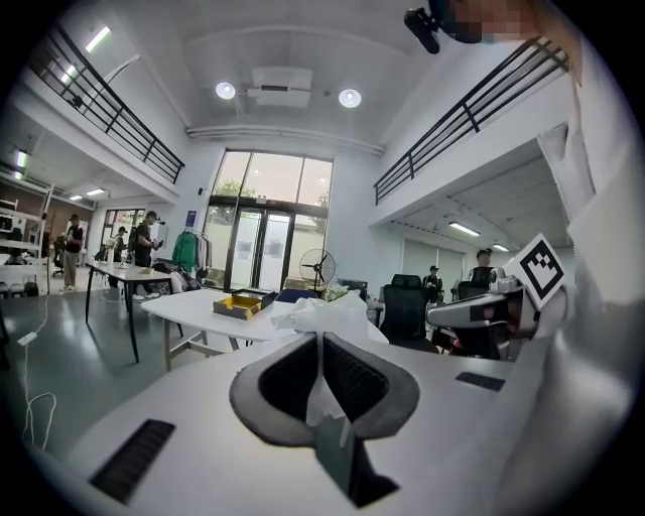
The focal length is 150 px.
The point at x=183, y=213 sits 130.7 inches from the camera.
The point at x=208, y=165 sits 139.2 inches from the camera.
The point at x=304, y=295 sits 50.3 inches from the camera.
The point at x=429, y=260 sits 173.9 inches from the camera.
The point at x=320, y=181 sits 169.6 inches from the camera.
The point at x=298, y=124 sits 137.1 inches from the camera.
